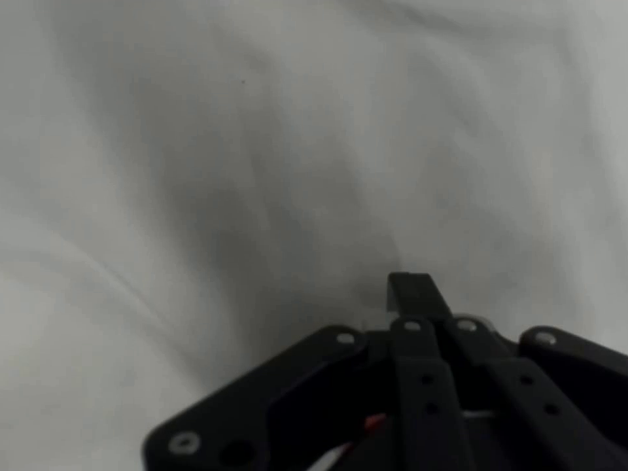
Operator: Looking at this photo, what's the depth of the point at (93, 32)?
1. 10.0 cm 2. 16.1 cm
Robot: 2
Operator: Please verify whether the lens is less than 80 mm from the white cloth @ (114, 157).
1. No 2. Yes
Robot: 1
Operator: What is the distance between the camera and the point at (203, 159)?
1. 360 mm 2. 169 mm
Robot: 2
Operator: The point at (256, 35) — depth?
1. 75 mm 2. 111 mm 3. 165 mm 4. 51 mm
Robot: 3
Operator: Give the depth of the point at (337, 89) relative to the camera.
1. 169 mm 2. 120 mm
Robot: 1
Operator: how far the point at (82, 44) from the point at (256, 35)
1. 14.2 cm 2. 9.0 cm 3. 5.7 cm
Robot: 3
